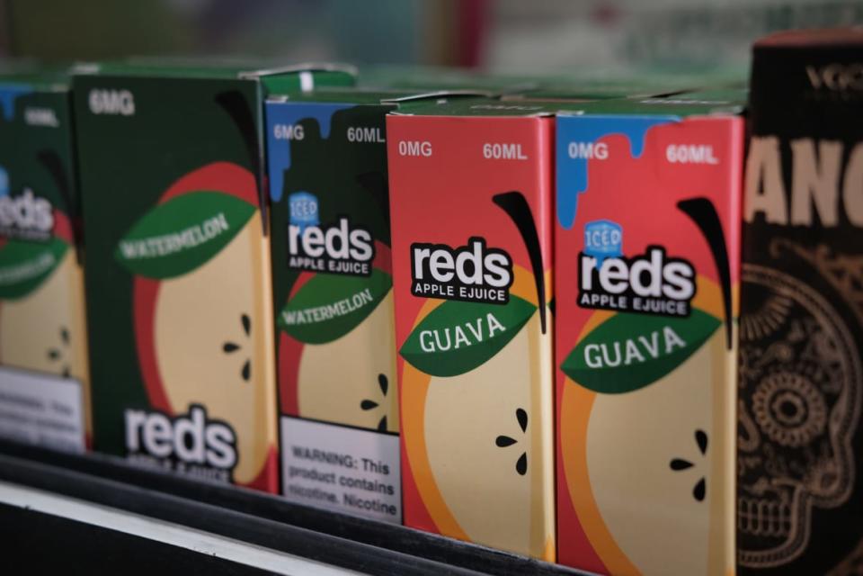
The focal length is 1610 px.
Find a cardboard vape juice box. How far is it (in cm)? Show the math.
Position in the image: (473, 319)
Endpoints: (466, 103), (484, 542)
Apparent size = sqrt((484 - 466)^2 + (542 - 103)^2) = 439 px
Real size: about 11.4 cm
Distance from the camera = focal length * real size / apparent size = 1610 * 11.4 / 439 = 41.8 cm
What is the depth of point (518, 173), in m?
0.401
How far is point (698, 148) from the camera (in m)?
0.380
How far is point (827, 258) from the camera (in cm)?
37.3
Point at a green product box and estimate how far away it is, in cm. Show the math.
Position in the image: (181, 263)
Endpoints: (173, 65), (191, 475)
Apparent size = sqrt((191 - 173)^2 + (475 - 65)^2) = 410 px
Real size: about 12.1 cm
Distance from the camera = focal length * real size / apparent size = 1610 * 12.1 / 410 = 47.5 cm
